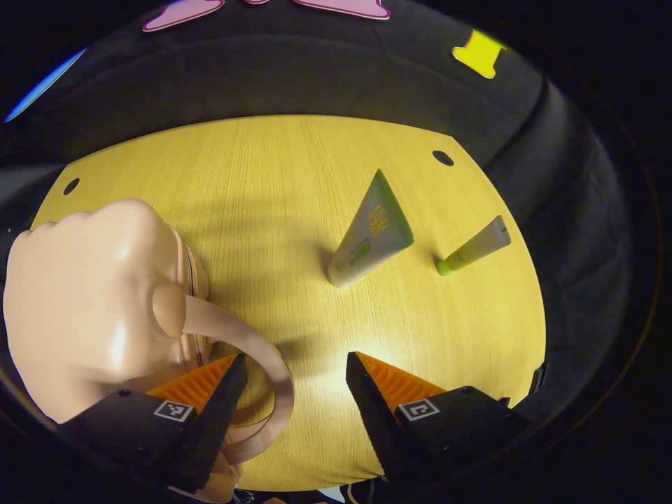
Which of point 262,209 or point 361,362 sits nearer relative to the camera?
point 361,362

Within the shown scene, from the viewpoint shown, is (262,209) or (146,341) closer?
(146,341)

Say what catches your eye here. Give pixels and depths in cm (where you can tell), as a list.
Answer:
- larger tube (372, 231)
- small tube (473, 246): 22.3 cm
- pink suitcase (86, 307)
- worktop (268, 211): 26.7 cm

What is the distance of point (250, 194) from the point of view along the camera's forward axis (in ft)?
0.89

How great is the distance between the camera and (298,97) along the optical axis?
1.057 ft

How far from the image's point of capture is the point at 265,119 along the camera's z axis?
1.150 ft

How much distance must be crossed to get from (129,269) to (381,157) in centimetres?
39.9

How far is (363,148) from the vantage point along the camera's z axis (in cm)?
36.6

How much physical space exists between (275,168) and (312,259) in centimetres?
16.8

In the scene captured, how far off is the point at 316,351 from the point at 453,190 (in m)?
0.40

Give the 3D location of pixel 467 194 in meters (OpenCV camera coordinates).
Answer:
(0.278, -0.133, 0.394)

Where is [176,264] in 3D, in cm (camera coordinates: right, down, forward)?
(-10.8, 1.0, 12.4)

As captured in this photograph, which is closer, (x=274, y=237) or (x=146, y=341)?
(x=146, y=341)

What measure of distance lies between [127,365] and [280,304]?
0.17 meters

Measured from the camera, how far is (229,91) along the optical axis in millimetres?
262

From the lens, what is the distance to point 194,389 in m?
0.07

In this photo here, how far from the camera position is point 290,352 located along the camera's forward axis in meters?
0.20

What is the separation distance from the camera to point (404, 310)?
0.830 ft
